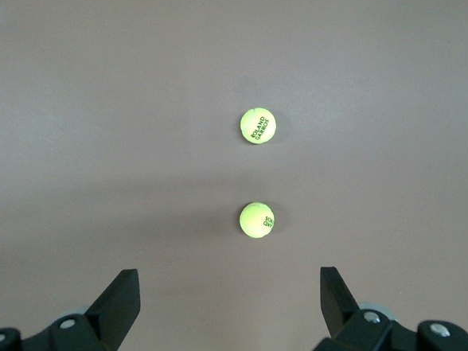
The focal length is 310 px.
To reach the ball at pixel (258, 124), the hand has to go right.
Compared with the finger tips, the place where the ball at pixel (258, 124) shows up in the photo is higher.
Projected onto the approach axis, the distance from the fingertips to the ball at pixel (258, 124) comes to 41.7 centimetres.
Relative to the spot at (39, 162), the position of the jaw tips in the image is lower.
